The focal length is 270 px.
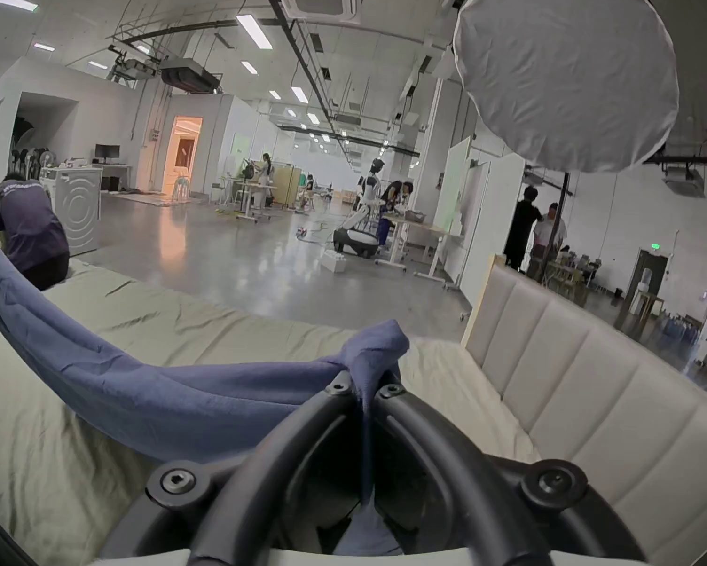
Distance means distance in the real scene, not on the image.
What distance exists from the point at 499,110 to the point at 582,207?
8.097 metres

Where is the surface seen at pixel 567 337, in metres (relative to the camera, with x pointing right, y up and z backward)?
(0.493, -0.140, -0.482)

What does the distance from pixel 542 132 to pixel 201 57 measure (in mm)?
7708

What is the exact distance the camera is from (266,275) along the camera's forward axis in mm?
2642

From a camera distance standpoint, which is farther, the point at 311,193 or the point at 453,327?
the point at 311,193

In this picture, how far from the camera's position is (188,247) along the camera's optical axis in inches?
113.31

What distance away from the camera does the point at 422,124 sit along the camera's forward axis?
6.007m

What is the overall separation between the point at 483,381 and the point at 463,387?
0.082 meters

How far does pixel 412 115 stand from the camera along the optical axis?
594.6cm

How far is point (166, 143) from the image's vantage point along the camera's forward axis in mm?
5352

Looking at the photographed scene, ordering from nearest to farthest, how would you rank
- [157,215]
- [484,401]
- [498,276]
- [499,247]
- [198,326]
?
1. [484,401]
2. [198,326]
3. [498,276]
4. [499,247]
5. [157,215]

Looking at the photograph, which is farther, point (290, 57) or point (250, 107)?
point (250, 107)

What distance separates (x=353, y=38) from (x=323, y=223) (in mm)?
4597

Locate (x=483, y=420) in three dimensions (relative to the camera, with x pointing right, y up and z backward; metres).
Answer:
(0.331, -0.367, -0.589)

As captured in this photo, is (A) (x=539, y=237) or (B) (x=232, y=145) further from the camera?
(B) (x=232, y=145)

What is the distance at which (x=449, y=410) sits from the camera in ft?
2.054

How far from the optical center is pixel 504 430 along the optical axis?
1.790ft

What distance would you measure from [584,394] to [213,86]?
8103 mm

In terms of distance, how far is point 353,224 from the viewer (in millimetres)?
4032

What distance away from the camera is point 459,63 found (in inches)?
28.20

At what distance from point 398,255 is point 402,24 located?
475.1cm

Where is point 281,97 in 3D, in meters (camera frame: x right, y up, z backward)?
(-2.118, 5.183, -6.155)

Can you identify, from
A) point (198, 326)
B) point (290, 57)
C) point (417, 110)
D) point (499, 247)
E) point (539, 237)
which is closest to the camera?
point (198, 326)
